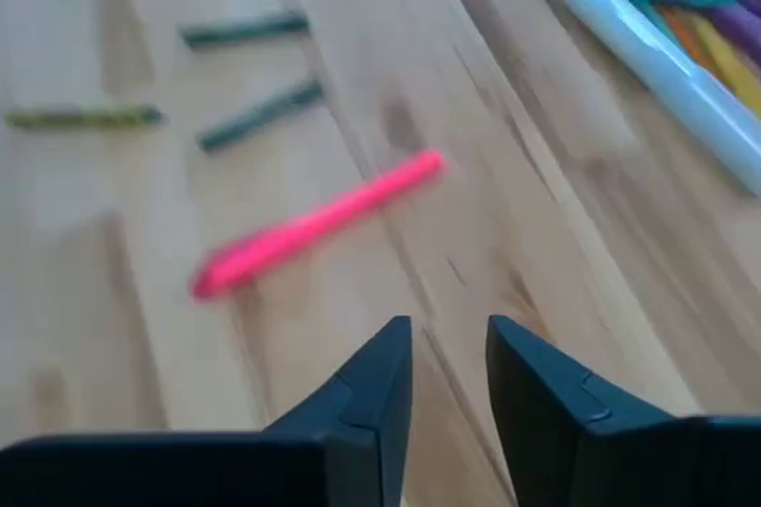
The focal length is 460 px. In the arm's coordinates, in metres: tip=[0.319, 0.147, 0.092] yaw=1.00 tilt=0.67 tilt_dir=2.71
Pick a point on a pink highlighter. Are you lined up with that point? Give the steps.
Pink highlighter: at (271, 247)
Going straight down, the gripper lands at: (454, 362)
Gap right in the picture: about -0.086 m
Gap up in the picture: about 0.054 m
Picture right, in the arm's axes = (cos(yaw), sin(yaw)) = (cos(1.00), sin(1.00)) = (0.540, 0.841)
Picture up, in the arm's axes = (-sin(yaw), cos(yaw)) = (-0.841, 0.540)
Move = gap right * picture right + gap up * picture up = -0.086 * (0.540, 0.841) + 0.054 * (-0.841, 0.540) = (-0.092, -0.043) m
New position = tip + move = (0.319, 0.147) + (-0.092, -0.043) = (0.227, 0.104) m
Distance to move = sqrt((-0.092)^2 + (-0.043)^2) = 0.102 m
Lined up (within 0.02 m)? 0.102 >= 0.02, so no
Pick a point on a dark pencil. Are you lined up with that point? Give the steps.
Dark pencil: at (305, 93)
Going straight down, the gripper lands at: (454, 362)
Gap right in the picture: about -0.077 m
Gap up in the picture: about 0.146 m
Picture right, in the arm's axes = (cos(yaw), sin(yaw)) = (cos(1.00), sin(1.00)) = (0.540, 0.841)
Picture up, in the arm's axes = (-sin(yaw), cos(yaw)) = (-0.841, 0.540)
Move = gap right * picture right + gap up * picture up = -0.077 * (0.540, 0.841) + 0.146 * (-0.841, 0.540) = (-0.164, 0.014) m
New position = tip + move = (0.319, 0.147) + (-0.164, 0.014) = (0.155, 0.161) m
Distance to move = sqrt((-0.164)^2 + 0.014^2) = 0.165 m
Lined up (within 0.02 m)? 0.165 >= 0.02, so no
